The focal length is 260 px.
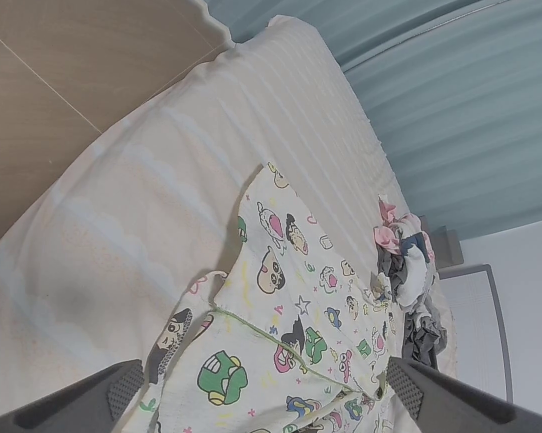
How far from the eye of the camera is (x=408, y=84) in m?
1.224

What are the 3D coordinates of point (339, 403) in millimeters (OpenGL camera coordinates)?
(100, -263, -307)

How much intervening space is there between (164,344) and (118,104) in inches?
29.40

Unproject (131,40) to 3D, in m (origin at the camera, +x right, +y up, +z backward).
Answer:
(-0.488, 0.637, -0.753)

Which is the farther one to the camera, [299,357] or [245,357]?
[299,357]

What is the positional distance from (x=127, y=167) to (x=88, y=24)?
2.857 ft

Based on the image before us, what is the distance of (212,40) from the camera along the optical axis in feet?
3.769

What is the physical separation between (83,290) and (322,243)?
327mm

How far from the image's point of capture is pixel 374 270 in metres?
0.611

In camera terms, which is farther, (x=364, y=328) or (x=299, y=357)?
(x=364, y=328)

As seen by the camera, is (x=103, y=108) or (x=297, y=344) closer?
(x=297, y=344)

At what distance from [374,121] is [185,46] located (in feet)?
3.581

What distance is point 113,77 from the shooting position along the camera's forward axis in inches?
26.11

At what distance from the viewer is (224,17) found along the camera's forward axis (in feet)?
3.959

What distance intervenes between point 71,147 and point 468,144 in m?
1.908

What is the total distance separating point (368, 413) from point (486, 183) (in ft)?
6.017

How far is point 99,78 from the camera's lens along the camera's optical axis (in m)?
0.625

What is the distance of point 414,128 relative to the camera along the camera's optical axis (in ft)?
4.586

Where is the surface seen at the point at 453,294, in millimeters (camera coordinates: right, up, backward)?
(1392, -565, -1669)

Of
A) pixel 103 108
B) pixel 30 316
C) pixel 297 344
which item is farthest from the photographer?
pixel 103 108

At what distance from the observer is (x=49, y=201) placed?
165mm

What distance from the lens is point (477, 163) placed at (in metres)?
1.413

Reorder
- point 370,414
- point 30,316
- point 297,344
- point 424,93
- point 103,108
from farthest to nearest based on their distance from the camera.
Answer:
point 424,93, point 103,108, point 370,414, point 297,344, point 30,316
